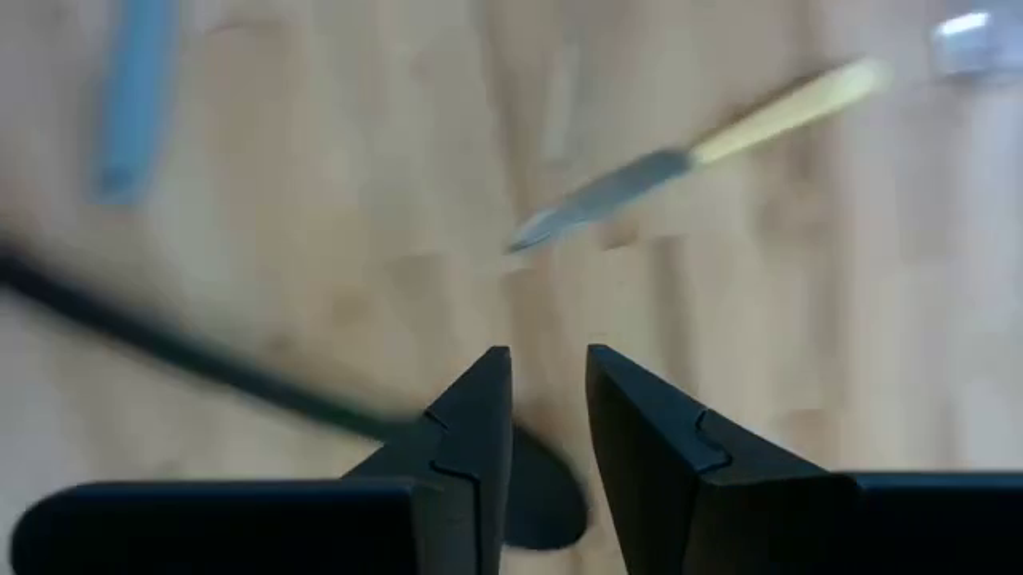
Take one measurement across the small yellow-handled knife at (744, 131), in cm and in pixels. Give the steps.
Actual size ≈ 22.6 cm
Opposite edges: (514, 235), (887, 67)
Size in the image = √((887 - 514)² + (235 - 67)²) = 409 px
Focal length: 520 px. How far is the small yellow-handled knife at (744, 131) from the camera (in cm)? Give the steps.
Distance = focal length × actual size / size in the image = 520 × 22.6 / 409 = 28.7 cm
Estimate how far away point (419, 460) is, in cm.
6.1
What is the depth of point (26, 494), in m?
0.268
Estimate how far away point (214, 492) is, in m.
0.035
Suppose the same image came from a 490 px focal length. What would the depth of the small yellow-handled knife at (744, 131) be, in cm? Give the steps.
Distance = focal length × actual size / size in the image = 490 × 22.6 / 409 = 27.1 cm
